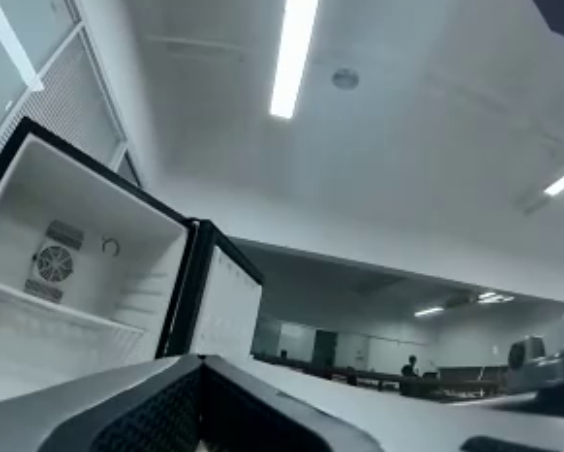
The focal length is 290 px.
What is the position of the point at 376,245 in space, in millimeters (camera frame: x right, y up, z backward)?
(1104, -225, -3486)

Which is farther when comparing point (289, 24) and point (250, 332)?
point (289, 24)

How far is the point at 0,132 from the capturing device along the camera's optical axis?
82.7 cm

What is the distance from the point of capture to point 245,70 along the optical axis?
2.417m

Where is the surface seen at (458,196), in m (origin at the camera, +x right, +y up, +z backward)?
(2.038, 0.313, -3.314)

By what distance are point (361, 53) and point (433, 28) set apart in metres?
0.602

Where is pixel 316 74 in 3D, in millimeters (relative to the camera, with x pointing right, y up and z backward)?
(340, 1272, -2377)

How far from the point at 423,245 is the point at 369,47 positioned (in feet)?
7.847

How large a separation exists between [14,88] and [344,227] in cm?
329.0

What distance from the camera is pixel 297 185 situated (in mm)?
3463

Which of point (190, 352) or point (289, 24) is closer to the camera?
point (190, 352)

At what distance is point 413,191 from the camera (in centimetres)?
332.0

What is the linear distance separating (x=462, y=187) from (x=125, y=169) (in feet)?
11.666

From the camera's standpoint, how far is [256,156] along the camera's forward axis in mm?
3207

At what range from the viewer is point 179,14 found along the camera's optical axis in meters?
2.024

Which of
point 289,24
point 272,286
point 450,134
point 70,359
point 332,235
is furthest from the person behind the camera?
point 272,286

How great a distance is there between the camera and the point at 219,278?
66.9 centimetres

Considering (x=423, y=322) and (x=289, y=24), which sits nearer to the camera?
(x=289, y=24)

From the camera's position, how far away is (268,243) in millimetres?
3222

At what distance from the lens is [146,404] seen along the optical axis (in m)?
0.067

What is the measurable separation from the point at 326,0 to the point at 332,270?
13.569ft

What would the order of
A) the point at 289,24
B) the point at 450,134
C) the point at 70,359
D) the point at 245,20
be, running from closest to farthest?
the point at 70,359
the point at 289,24
the point at 245,20
the point at 450,134

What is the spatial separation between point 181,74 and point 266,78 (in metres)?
0.812
